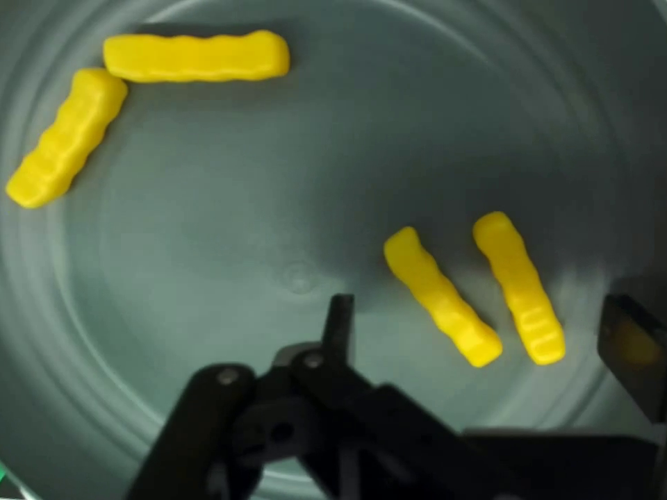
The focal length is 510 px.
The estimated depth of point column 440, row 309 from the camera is 16.6 centimeters.
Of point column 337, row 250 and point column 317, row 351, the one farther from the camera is point column 337, row 250.
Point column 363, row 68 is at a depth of 15.6 centimeters.
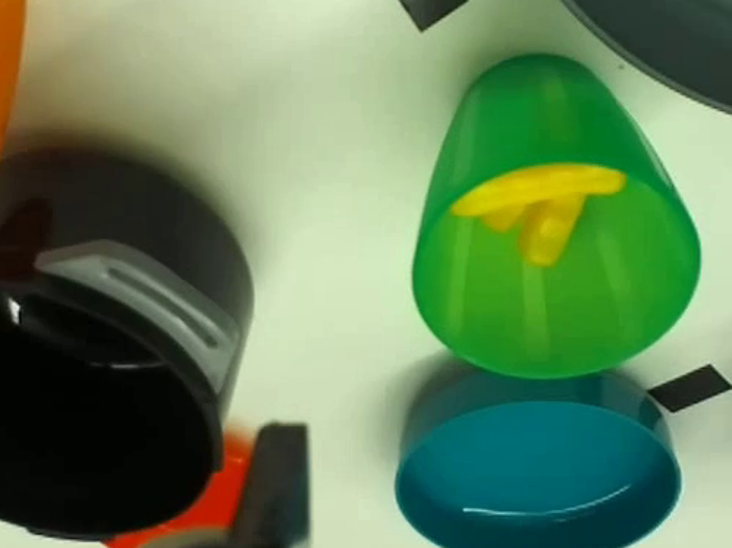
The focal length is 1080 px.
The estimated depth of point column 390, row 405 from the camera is 44.7 centimeters.
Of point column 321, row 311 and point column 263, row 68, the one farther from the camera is point column 321, row 311.
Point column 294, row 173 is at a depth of 37.3 centimeters.
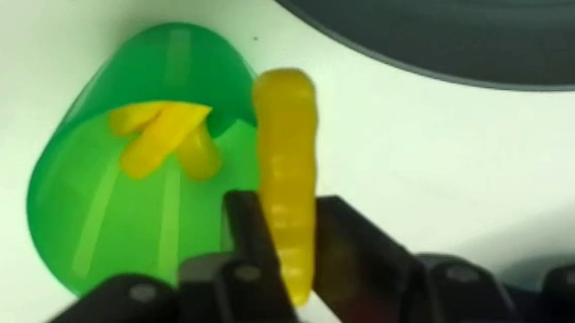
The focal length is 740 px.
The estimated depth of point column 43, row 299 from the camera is 31.7 centimeters.
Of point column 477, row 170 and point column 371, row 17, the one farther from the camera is point column 477, row 170.
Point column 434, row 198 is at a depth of 30.2 centimeters.
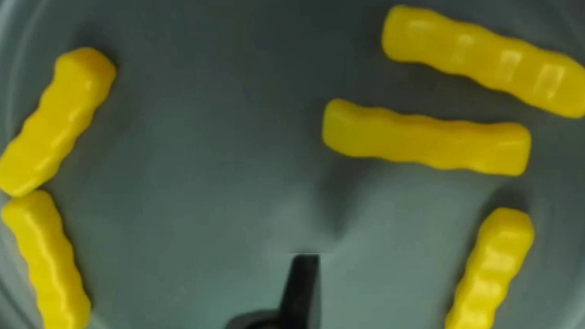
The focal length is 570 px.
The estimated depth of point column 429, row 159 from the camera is 14.9 centimeters.
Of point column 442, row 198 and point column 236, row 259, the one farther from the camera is point column 236, row 259.
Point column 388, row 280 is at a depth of 18.2 centimeters.
